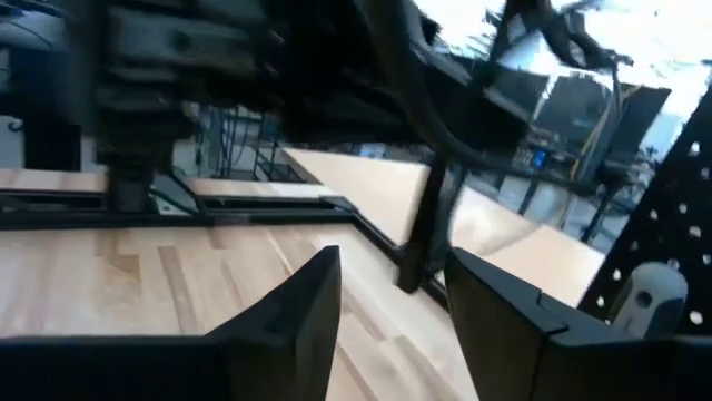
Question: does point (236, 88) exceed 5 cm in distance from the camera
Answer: yes

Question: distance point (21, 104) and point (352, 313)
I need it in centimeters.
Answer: 68.4 cm

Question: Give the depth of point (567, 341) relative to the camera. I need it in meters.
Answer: 0.056 m

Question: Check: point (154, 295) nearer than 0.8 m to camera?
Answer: yes

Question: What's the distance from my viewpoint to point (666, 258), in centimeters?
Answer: 25.5 cm

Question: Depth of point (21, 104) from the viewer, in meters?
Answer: 0.624 m

